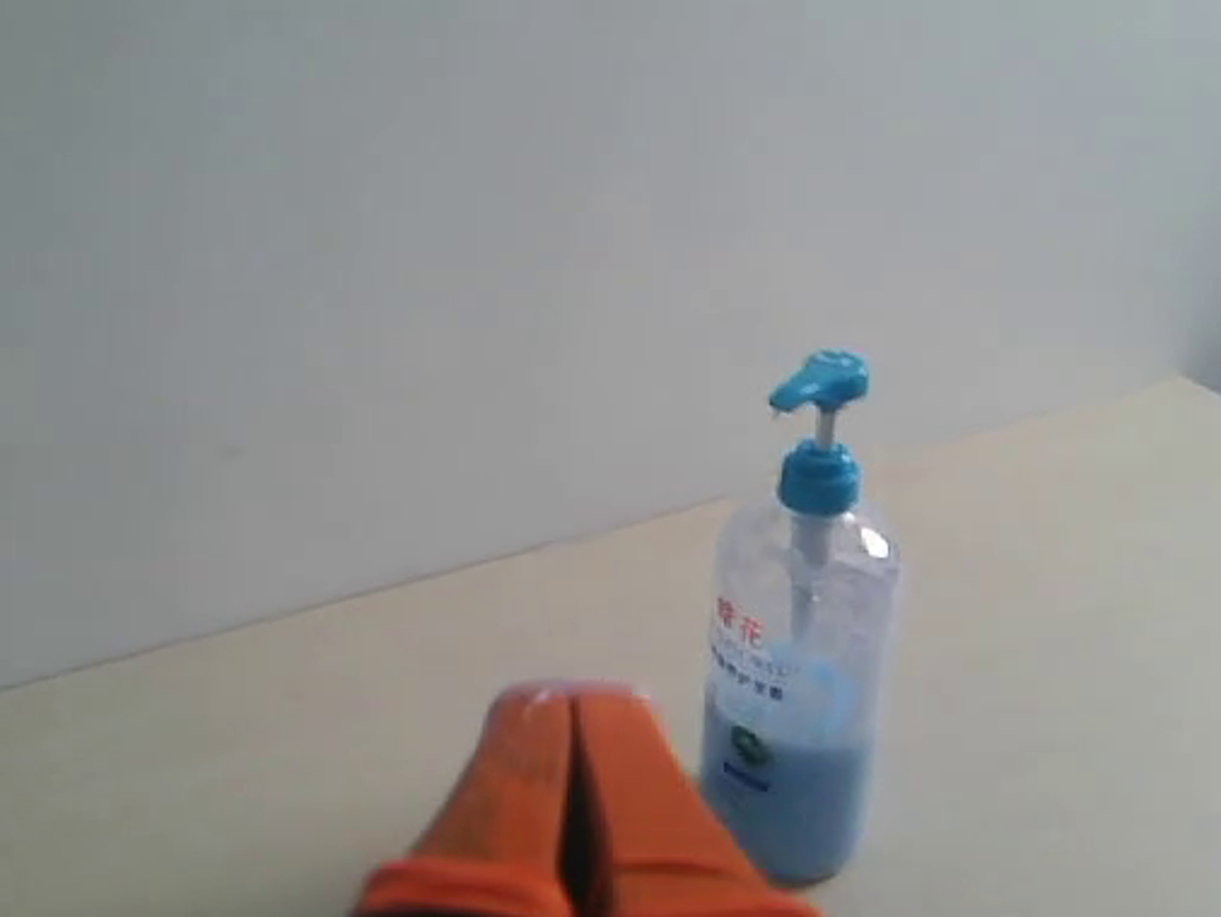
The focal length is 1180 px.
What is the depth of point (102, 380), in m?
0.64
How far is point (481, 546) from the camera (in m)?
0.81
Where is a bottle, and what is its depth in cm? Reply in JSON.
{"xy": [807, 568], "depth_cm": 50.4}
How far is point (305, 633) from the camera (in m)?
0.76
